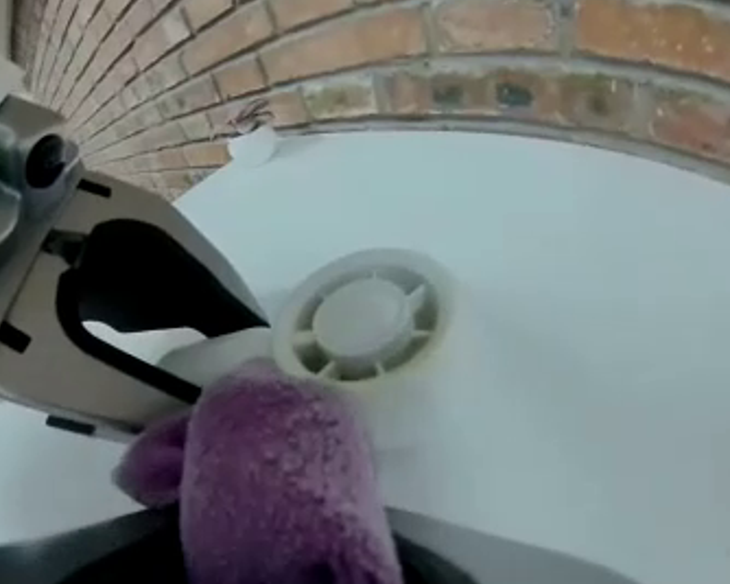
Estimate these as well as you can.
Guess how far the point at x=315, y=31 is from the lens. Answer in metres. 0.324 metres
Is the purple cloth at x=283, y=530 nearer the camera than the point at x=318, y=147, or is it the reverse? the purple cloth at x=283, y=530
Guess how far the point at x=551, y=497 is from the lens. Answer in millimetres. 96 millimetres
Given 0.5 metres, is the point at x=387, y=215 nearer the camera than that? yes
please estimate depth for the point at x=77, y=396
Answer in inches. 2.7 inches
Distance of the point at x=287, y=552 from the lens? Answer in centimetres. 5.9 centimetres
